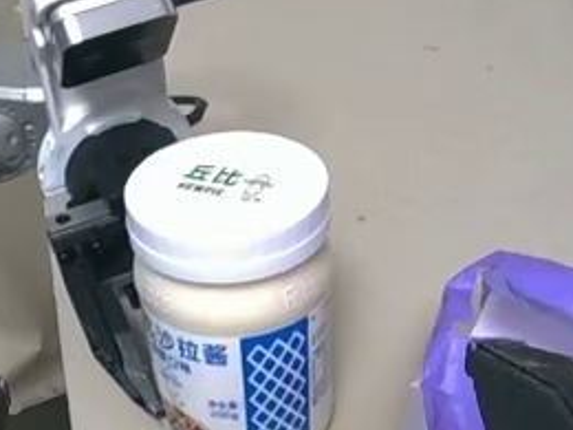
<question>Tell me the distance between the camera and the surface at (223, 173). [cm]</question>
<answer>24.1 centimetres</answer>
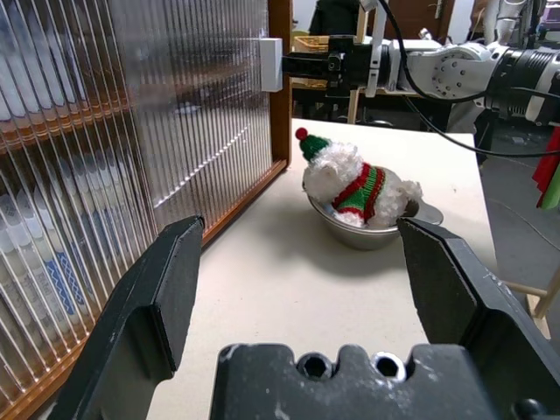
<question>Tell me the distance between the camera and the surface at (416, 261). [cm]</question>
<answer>10.0 centimetres</answer>
